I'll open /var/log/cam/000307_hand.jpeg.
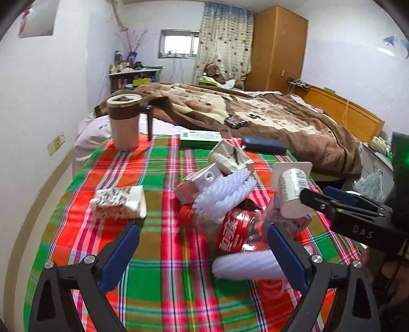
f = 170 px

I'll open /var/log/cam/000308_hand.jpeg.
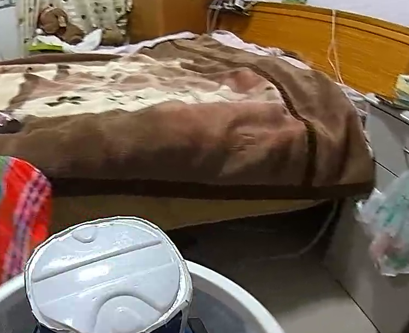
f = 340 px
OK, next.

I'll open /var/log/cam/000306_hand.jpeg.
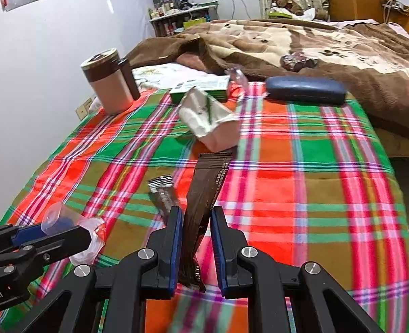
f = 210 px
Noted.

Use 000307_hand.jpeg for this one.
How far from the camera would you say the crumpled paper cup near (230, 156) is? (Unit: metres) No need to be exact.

0.33 metres

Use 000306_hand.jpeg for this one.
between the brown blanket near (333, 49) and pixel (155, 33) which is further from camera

Pixel (155, 33)

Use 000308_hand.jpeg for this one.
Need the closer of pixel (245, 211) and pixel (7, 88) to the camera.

Pixel (245, 211)

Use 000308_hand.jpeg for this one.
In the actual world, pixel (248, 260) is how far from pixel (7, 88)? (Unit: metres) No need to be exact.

0.98 metres

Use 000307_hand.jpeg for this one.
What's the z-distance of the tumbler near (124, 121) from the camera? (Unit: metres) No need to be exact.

0.34 metres

